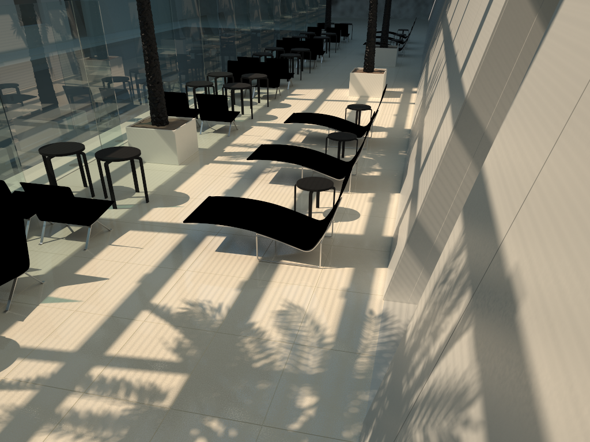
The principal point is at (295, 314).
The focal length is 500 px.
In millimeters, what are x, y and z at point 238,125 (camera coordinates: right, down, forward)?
(-1361, -4589, 12171)

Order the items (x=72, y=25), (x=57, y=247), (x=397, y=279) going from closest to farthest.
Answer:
(x=397, y=279), (x=57, y=247), (x=72, y=25)

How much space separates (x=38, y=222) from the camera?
7416mm

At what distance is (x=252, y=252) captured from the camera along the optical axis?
21.9 feet

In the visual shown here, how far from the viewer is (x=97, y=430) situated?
13.4 ft

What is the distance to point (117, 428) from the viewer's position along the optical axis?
411 centimetres

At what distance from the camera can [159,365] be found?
4.77m

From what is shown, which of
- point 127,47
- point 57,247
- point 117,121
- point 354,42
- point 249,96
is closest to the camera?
point 57,247

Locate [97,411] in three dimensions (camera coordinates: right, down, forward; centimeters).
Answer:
(-168, 83, 426)

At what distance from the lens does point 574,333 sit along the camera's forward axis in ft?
3.98

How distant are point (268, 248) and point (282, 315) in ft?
5.32

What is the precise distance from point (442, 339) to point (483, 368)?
706mm

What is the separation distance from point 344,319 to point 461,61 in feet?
10.7

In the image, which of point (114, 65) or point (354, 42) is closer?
point (114, 65)

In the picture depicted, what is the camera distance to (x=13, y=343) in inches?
198

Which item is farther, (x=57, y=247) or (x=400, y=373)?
(x=57, y=247)

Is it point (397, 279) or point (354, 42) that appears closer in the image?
point (397, 279)

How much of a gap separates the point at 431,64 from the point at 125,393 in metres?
11.3

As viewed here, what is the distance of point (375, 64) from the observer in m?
19.9

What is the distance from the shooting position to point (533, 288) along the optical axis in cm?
154

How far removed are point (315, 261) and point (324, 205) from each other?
6.19 feet

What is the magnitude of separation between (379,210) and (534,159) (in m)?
6.07

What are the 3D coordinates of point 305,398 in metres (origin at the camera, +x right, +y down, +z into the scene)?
(0.09, 0.74, 4.42)
